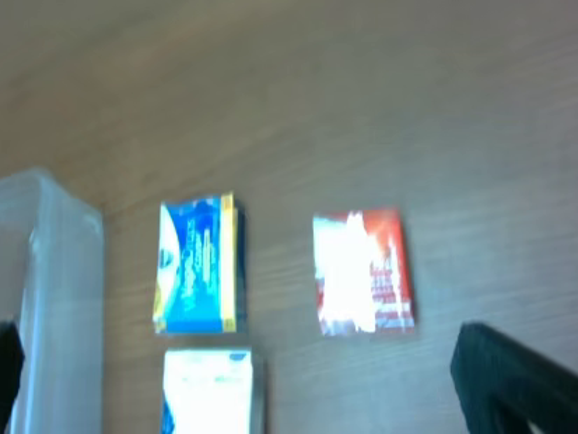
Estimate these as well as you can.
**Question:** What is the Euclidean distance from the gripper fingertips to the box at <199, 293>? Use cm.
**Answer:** 32.3

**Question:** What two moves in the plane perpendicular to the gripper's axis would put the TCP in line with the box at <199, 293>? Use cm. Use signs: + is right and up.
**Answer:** -3.0, -19.1

